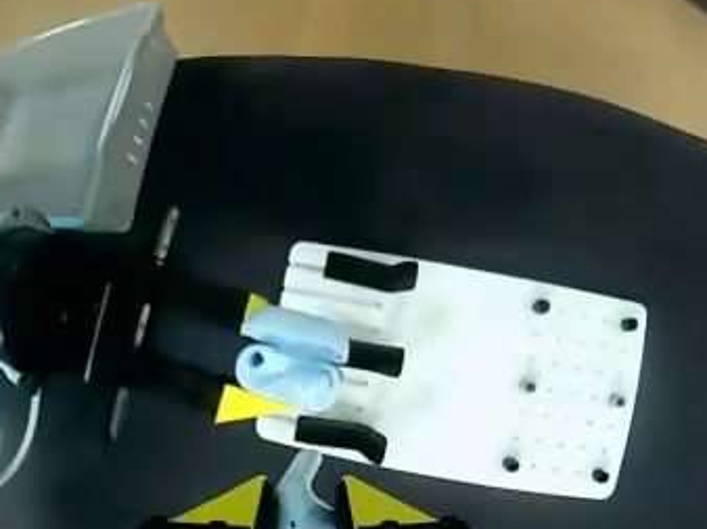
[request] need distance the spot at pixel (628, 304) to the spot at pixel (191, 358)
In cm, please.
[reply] 36.5 centimetres
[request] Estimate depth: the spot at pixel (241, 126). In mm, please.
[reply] Estimated at 389 millimetres.
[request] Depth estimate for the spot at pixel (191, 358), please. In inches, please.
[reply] Depth: 13.7 inches.
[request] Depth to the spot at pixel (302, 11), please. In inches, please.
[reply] Approximately 51.9 inches.
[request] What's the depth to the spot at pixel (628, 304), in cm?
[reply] That's 30.9 centimetres.
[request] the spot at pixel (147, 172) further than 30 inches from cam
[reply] No
